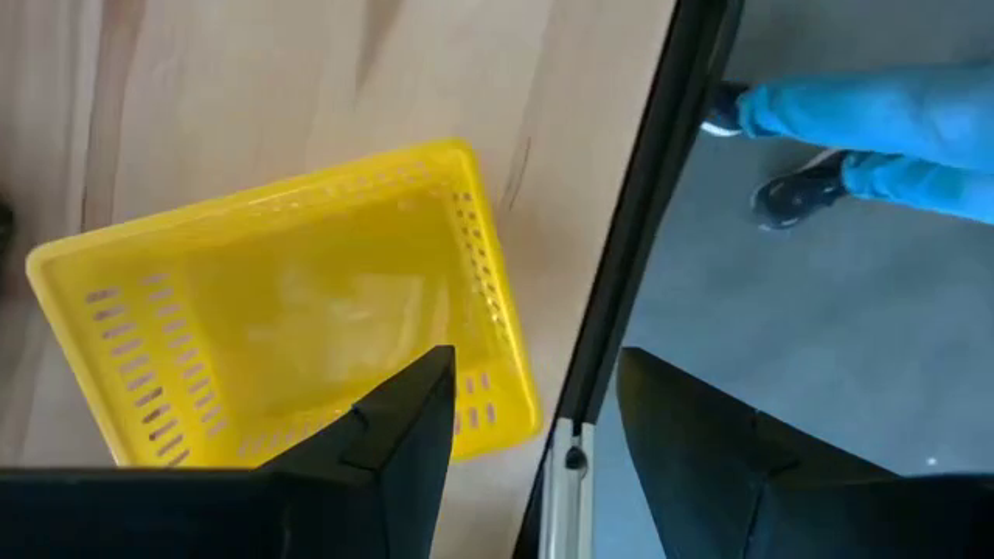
Operator: I'm aiming for the yellow basket @ column 239, row 308: left or right from here?
(A) right (B) left
Robot: (B)
Operator: Along the approach direction, how far is the yellow basket @ column 239, row 308 past the fingertips?
(A) 11 centimeters (B) 3 centimeters (C) 5 centimeters
Robot: (A)
